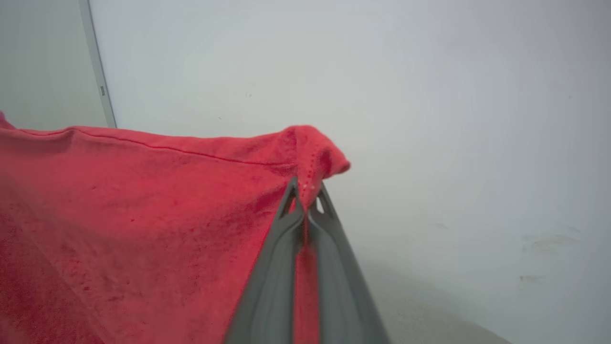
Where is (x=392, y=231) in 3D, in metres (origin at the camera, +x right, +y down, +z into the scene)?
(0.221, 0.156, 0.582)

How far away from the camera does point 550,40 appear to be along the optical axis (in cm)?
35.4

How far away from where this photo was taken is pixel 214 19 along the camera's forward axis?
1.998 feet

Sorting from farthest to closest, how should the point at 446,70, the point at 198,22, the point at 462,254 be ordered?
the point at 198,22, the point at 462,254, the point at 446,70

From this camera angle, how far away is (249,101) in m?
0.642

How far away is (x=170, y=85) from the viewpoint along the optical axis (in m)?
0.758

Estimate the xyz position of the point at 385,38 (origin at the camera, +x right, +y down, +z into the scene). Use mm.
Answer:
(163, -259, 458)

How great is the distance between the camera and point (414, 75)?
455 mm

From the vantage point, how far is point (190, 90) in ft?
2.377

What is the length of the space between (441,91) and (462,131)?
0.088m

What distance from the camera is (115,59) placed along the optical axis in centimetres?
84.4

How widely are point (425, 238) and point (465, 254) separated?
0.294 feet

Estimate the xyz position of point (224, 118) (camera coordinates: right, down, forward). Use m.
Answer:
(-0.239, -0.153, 0.700)

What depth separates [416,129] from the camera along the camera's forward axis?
1.583ft

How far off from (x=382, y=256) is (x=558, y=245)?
1.169 ft

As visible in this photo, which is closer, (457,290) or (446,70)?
(446,70)

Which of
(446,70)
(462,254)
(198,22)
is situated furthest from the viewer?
(198,22)

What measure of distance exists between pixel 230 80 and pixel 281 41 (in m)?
0.189

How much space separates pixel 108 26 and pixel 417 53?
3.381ft

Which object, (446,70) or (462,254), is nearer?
(446,70)

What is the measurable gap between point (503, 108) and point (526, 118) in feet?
0.137

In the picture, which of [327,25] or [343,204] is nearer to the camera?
[327,25]

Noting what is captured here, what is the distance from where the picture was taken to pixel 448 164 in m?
0.477
